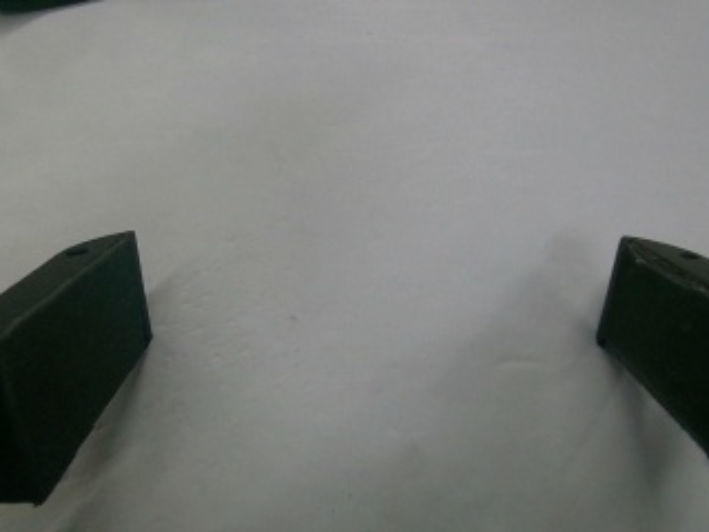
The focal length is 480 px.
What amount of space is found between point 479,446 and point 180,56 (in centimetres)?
11.7

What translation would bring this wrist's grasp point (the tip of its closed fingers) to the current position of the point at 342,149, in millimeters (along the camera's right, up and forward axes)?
(-10, 34, 2)

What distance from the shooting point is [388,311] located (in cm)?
9.8

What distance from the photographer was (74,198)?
105mm

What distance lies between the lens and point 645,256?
7.7 centimetres

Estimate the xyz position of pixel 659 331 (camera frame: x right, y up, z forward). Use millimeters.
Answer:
(47, -10, 74)

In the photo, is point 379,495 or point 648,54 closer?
point 379,495

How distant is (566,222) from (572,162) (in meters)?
0.017

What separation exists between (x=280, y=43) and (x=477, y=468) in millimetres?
113

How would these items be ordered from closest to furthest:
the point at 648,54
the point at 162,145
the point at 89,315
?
1. the point at 89,315
2. the point at 162,145
3. the point at 648,54

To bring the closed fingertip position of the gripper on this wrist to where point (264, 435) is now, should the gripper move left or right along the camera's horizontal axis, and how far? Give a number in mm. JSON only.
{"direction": "left", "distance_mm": 24}

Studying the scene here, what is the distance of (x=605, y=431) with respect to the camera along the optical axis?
0.091 m

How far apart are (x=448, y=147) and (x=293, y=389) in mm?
68

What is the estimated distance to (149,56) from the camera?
12.4cm

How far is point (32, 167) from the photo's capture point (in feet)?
0.354

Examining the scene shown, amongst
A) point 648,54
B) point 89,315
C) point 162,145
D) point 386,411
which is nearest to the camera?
point 89,315

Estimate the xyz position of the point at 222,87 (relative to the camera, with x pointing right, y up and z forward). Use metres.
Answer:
(-0.034, 0.045, 0.121)

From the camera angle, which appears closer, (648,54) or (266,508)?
(266,508)

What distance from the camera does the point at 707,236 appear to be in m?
0.110

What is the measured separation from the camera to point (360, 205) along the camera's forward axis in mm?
109

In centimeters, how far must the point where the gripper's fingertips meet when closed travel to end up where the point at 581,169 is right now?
5.6

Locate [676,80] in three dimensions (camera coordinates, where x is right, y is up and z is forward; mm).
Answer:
(86, 50, 129)

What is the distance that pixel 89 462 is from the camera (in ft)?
0.272

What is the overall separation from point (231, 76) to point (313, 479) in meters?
0.098

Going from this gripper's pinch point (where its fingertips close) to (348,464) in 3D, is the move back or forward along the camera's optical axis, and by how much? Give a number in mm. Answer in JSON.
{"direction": "back", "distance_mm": 27}

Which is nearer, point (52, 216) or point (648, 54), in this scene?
point (52, 216)
